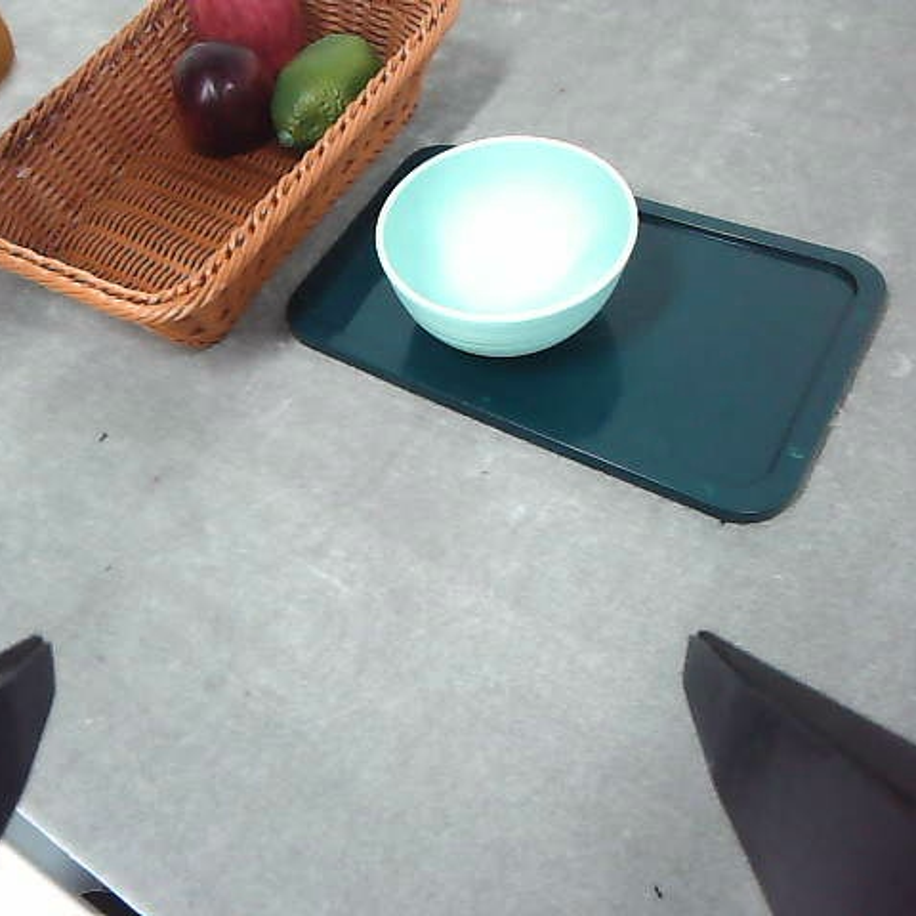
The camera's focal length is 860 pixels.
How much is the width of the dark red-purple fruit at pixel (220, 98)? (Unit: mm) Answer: 56
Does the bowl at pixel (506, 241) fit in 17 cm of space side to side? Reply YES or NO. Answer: YES
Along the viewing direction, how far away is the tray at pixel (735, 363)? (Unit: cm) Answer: 40.3
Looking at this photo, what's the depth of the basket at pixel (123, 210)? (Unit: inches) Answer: 20.5
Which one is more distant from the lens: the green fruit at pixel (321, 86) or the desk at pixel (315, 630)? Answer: green fruit
